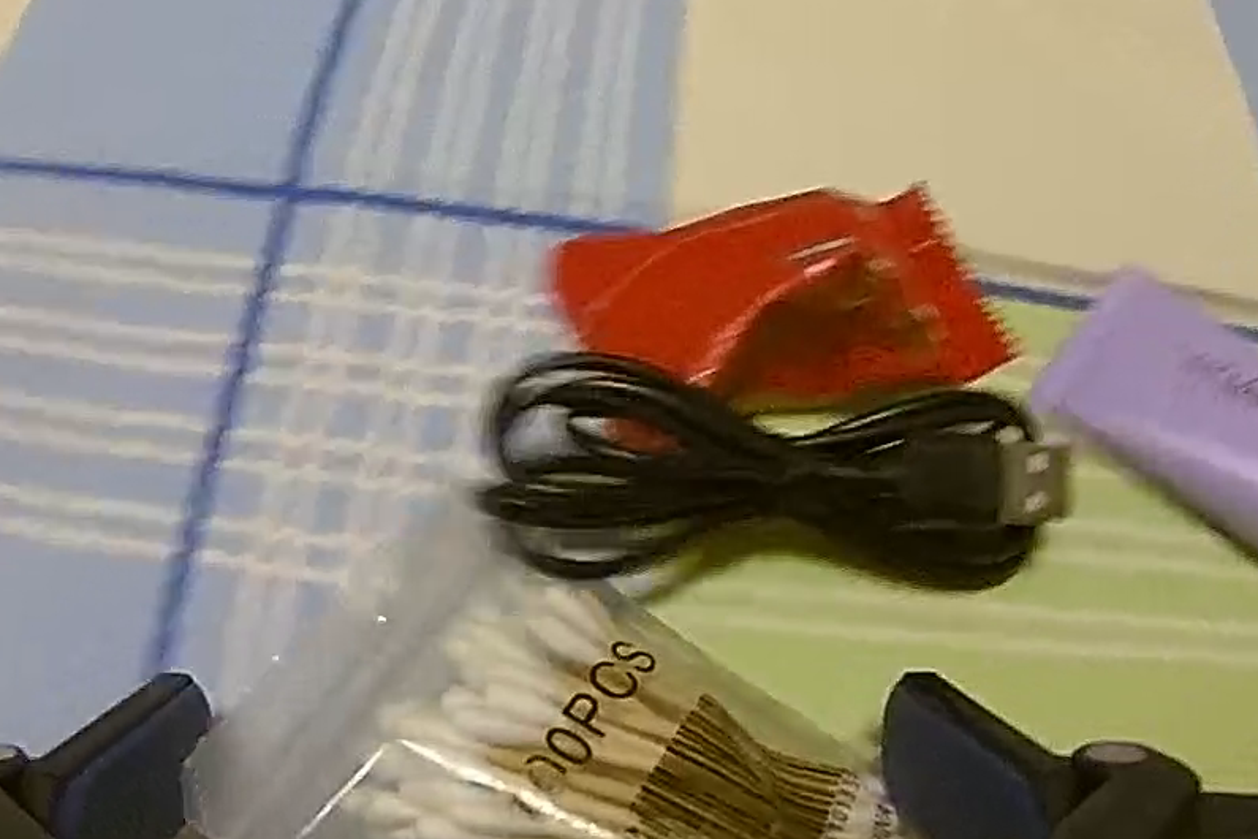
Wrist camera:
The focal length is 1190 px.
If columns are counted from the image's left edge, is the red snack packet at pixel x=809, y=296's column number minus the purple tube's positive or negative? Negative
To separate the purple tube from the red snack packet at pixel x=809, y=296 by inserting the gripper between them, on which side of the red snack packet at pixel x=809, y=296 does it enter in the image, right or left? Right
